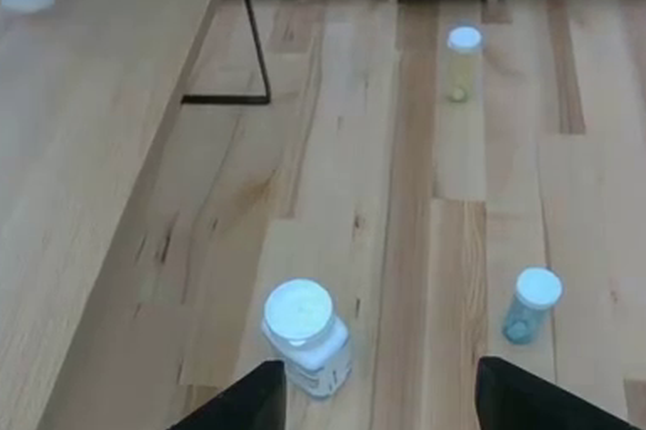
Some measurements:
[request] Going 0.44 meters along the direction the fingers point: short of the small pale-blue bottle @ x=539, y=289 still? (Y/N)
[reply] N
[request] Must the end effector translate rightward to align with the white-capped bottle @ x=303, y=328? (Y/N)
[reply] N
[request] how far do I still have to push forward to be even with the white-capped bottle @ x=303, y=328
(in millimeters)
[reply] 181 millimeters.
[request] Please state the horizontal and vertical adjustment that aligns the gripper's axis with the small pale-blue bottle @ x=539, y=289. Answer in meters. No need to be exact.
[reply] Go 0.11 meters right and 0.06 meters down.
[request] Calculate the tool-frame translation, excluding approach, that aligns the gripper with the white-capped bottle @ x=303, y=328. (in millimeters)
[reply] You'd move 25 millimeters left and 68 millimeters down.
